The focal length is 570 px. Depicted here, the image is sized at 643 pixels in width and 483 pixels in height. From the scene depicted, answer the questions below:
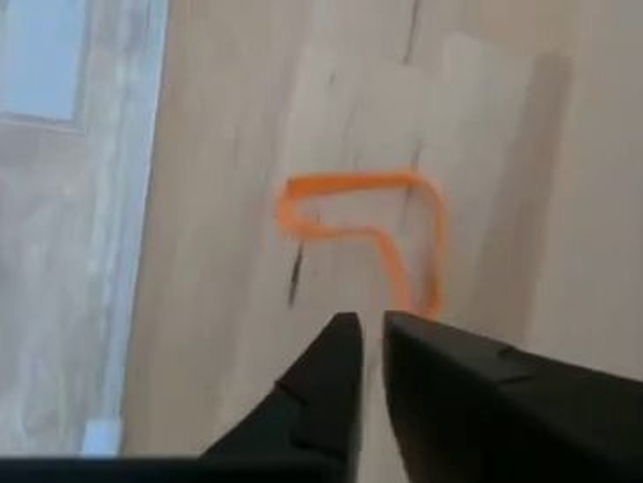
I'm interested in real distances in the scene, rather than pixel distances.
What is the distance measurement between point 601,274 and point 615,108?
0.056 meters

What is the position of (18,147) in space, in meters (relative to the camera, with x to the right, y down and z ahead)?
(-0.092, -0.028, 0.170)

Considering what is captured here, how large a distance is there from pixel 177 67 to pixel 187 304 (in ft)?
0.242

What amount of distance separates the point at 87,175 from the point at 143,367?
2.39 inches

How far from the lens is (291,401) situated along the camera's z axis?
0.069 metres

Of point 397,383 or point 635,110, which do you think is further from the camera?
point 635,110

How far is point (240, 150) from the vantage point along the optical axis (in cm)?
17.8

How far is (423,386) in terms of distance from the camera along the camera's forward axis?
0.264ft

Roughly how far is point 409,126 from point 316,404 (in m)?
0.133

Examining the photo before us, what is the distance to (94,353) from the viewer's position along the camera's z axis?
0.168m

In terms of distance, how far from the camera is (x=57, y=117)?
17.1cm

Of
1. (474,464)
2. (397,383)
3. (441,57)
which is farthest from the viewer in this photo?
(441,57)

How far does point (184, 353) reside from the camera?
0.172 m

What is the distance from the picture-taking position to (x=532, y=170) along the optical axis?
0.618 ft

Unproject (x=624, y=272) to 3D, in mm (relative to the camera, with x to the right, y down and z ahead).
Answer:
(100, 10, 189)

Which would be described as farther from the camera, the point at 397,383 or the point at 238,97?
the point at 238,97

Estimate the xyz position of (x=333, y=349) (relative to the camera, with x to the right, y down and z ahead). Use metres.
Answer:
(0.002, 0.016, 0.085)

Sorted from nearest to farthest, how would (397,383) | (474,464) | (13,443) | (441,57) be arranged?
1. (474,464)
2. (397,383)
3. (13,443)
4. (441,57)

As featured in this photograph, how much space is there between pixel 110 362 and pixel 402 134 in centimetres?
11.5

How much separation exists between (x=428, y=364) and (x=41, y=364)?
131 millimetres

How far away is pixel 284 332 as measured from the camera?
17.6 centimetres

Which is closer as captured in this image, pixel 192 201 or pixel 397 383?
pixel 397 383

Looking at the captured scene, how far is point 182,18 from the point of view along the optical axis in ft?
0.587
